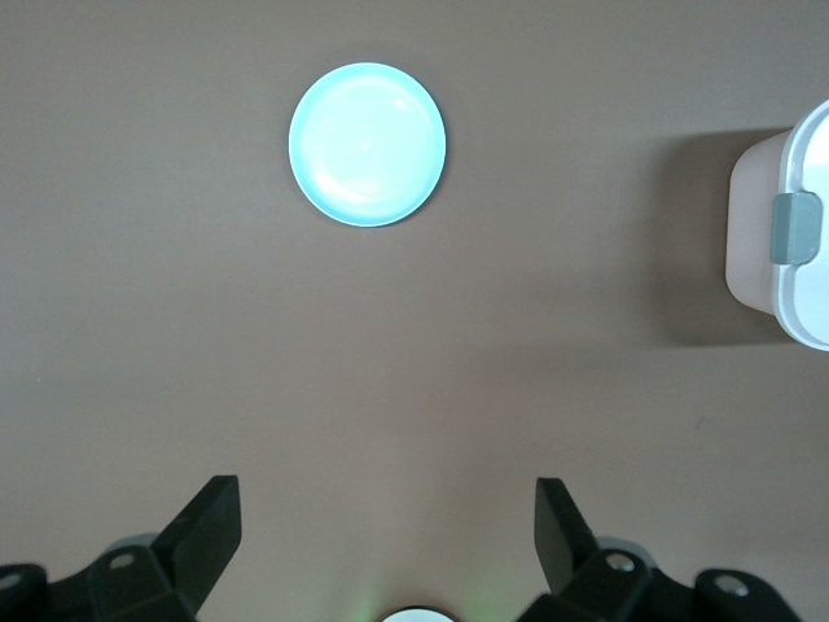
- Which way should the lid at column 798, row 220 slide to reach the nearer side edge of the photo, right or left?
- right
- Counting pixel columns from the left edge, does the lid come before the middle column?
- no
